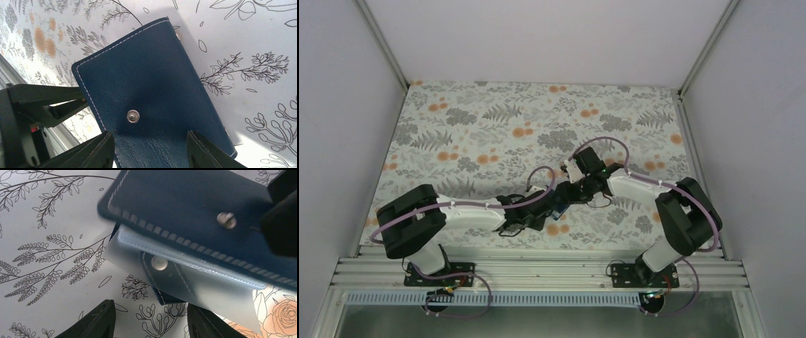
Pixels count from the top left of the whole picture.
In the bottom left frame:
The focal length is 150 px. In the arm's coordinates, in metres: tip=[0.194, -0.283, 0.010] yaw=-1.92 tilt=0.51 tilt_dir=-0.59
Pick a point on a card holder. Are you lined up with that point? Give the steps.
Card holder: pixel (182, 201)
Where the gripper would land: (150, 305)
Error right in the picture ≈ 0.010 m
Error up in the picture ≈ 0.055 m
Picture right, in the arm's axes = (cos(yaw), sin(yaw)) = (cos(-1.92), sin(-1.92)) = (-0.342, -0.940)
Picture up, in the arm's axes = (-sin(yaw), cos(yaw)) = (0.940, -0.342)
Move = error right × picture right + error up × picture up = 0.010 × (-0.342, -0.940) + 0.055 × (0.940, -0.342) = (0.048, -0.028) m
New position = tip + move = (0.194, -0.283) + (0.048, -0.028) = (0.242, -0.311) m
Distance to move = √(0.048² + (-0.028)²) = 0.056 m
Lined up (within 0.02 m)? 0.056 ≥ 0.02, so no
